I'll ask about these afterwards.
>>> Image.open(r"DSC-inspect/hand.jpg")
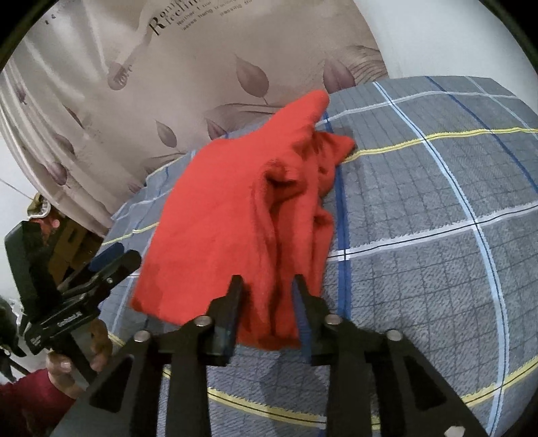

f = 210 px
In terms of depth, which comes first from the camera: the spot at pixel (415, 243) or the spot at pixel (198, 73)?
The spot at pixel (415, 243) is closer to the camera.
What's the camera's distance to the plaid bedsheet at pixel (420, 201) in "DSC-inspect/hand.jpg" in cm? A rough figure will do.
I'd say 12 cm.
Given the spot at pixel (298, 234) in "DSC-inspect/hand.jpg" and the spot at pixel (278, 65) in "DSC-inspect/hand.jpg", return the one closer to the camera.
I'd say the spot at pixel (298, 234) in "DSC-inspect/hand.jpg".
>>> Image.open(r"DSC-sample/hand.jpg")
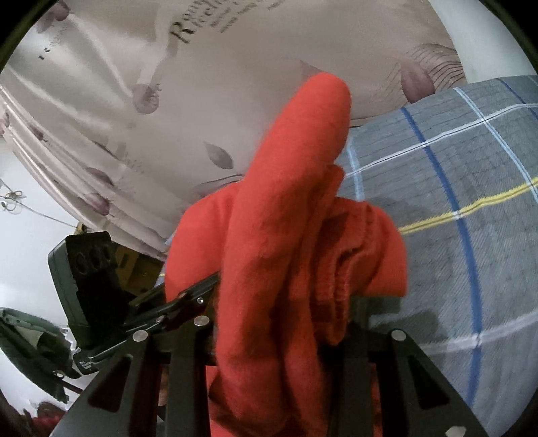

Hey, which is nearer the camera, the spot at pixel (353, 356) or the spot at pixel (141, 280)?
Going with the spot at pixel (353, 356).
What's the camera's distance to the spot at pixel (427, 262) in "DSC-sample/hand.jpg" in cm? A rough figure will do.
I'd say 14 cm.
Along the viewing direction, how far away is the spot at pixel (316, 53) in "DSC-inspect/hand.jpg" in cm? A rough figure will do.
Maybe 25 cm.
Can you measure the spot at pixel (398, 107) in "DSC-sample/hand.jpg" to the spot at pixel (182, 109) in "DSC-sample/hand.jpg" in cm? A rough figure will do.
Somewhere around 39 cm.
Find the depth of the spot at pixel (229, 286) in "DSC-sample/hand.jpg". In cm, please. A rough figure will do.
Maybe 7 cm.
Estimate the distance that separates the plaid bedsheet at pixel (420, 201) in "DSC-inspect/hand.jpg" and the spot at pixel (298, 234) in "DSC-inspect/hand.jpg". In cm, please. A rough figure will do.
I'd say 10 cm.
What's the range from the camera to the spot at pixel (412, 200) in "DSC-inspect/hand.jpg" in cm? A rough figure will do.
The depth is 13 cm.
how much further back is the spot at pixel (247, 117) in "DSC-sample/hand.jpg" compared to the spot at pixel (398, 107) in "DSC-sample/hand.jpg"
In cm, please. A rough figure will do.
10 cm, approximately.
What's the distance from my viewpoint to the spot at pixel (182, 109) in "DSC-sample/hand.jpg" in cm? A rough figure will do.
It's about 34 cm away.
